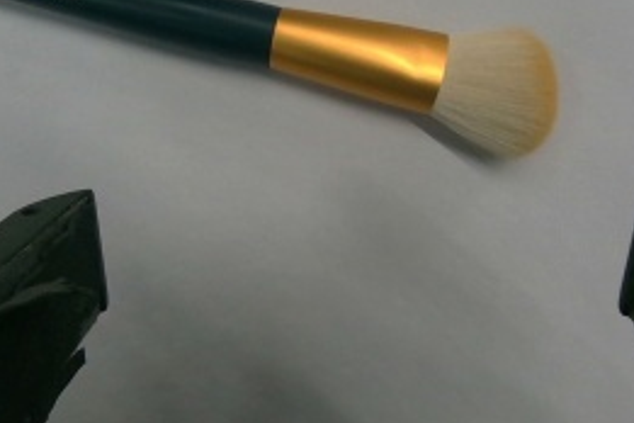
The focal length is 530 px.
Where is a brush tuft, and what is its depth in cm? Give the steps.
Position in the image: (494, 105)
Edges: (484, 149), (516, 29)
Size in pixels = sqrt((516 - 484)**2 + (149 - 29)**2) = 124 px
Real size ~ 3.3 cm
Depth = focal length * real size / size in pixels = 530 * 3.3 / 124 = 14.1 cm
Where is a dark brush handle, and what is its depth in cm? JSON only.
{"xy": [219, 23], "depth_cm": 14.2}
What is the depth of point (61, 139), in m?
0.153
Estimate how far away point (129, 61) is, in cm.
15.5
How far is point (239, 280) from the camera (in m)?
0.151
